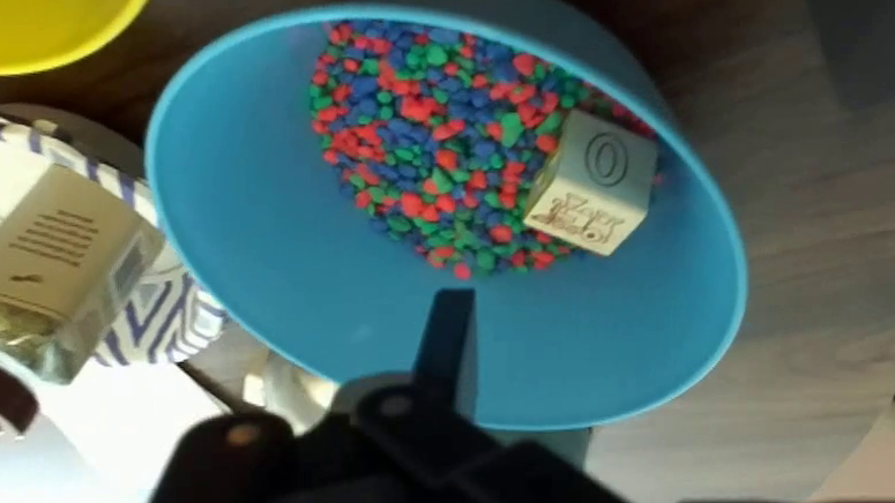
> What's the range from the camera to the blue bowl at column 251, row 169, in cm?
27.4
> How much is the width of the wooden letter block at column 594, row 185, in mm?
33
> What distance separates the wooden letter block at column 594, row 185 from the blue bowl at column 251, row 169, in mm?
113
